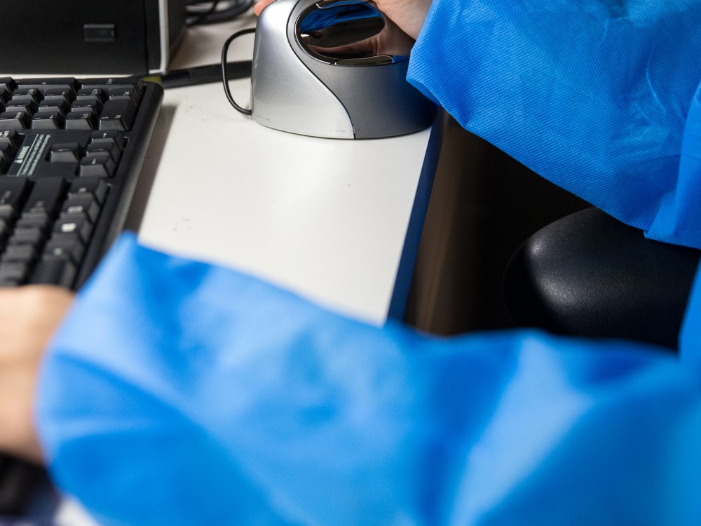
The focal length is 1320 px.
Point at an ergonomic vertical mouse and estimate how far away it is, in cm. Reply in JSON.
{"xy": [333, 70], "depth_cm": 73.1}
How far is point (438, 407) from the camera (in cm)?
50.7
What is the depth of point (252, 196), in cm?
67.2
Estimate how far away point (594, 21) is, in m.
0.740
